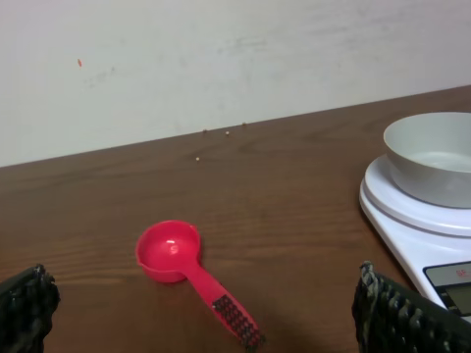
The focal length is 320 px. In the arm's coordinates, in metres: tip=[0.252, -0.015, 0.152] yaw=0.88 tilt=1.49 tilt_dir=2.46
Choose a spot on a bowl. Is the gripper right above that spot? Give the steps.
Bowl: pixel (451, 156)
Where the gripper would land: below the image
Error right in the image ≈ 0.242 m
Error up in the image ≈ 0.233 m
Image right, in the arm's axes = (cos(yaw), sin(yaw)) = (cos(0.88), sin(0.88)) = (0.637, 0.771)
Image up, in the arm's axes = (-sin(yaw), cos(yaw)) = (-0.771, 0.637)
Move = error right × image right + error up × image up = 0.242 × (0.637, 0.771) + 0.233 × (-0.771, 0.637) = (-0.025, 0.335) m
Goal = tip + move = (0.252, -0.015) + (-0.025, 0.335) = (0.227, 0.320) m
Distance to move = √((-0.025)² + 0.335²) = 0.336 m
Lined up (within 0.02 m)? 0.336 ≥ 0.02, so no
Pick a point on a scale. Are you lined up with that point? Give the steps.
Scale: pixel (441, 230)
Where the gripper would land: below the image
Error right in the image ≈ 0.178 m
Error up in the image ≈ 0.142 m
Image right, in the arm's axes = (cos(yaw), sin(yaw)) = (cos(0.88), sin(0.88)) = (0.637, 0.771)
Image up, in the arm's axes = (-sin(yaw), cos(yaw)) = (-0.771, 0.637)
Move = error right × image right + error up × image up = 0.178 × (0.637, 0.771) + 0.142 × (-0.771, 0.637) = (0.004, 0.228) m
Goal = tip + move = (0.252, -0.015) + (0.004, 0.228) = (0.256, 0.213) m
Distance to move = √(0.004² + 0.228²) = 0.228 m
Lined up (within 0.02 m)? 0.228 ≥ 0.02, so no
